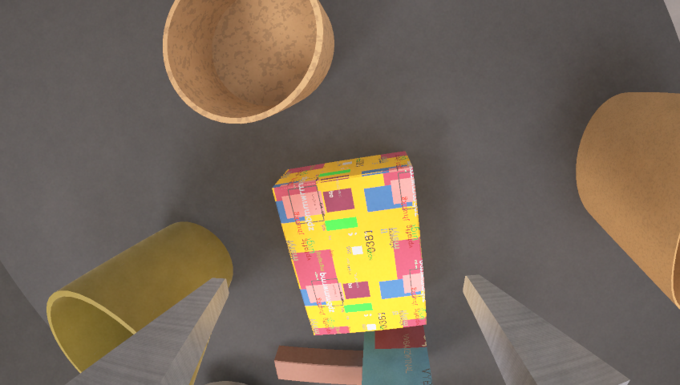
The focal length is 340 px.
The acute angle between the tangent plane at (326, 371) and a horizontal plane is 0 deg.
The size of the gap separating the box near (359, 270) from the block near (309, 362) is 5 cm.
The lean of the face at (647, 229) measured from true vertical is 2 deg.
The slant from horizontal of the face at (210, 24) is 89 deg.
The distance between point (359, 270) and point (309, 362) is 10 cm.
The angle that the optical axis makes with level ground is 70 deg.
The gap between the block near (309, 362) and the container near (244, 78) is 17 cm.
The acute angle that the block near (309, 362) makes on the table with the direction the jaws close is 0 deg.
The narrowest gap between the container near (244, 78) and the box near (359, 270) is 3 cm.
